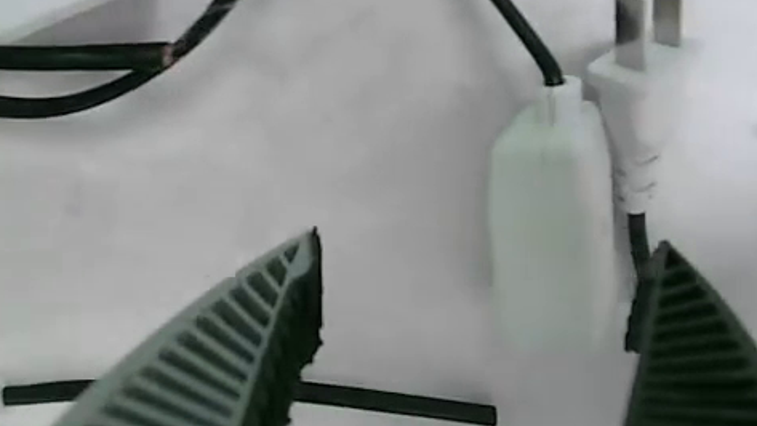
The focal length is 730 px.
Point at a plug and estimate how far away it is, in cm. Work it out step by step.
Position in the image: (639, 76)
Endpoints: (587, 82), (682, 98)
Apparent size = sqrt((682 - 587)^2 + (98 - 82)^2) = 96 px
Real size ≈ 2.0 cm
Distance = focal length * real size / apparent size = 730 * 2.0 / 96 = 15.2 cm
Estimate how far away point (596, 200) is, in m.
0.139
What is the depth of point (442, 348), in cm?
17.7
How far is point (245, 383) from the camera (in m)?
0.093
